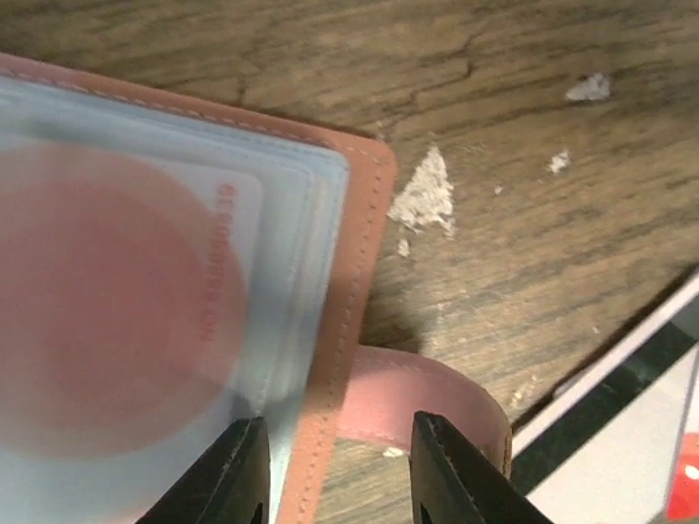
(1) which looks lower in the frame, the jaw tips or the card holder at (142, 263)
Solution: the jaw tips
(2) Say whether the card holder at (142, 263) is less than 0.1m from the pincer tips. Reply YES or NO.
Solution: YES
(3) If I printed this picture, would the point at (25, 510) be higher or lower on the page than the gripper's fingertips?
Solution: lower
